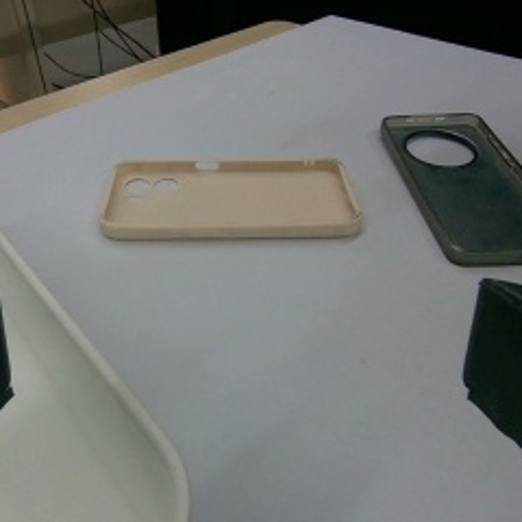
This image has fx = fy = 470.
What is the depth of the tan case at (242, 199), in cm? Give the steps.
Physical span ≈ 17.1 cm
Edge pixels: (105, 201), (355, 198)
Span in the image = √((355 − 105)² + (201 − 198)²) = 250 px
Depth = focal length × physical span ÷ span in the image = 470 × 17.1 ÷ 250 = 32.1 cm
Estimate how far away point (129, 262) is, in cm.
28.5
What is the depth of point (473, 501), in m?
0.179
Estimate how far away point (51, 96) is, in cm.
53.0
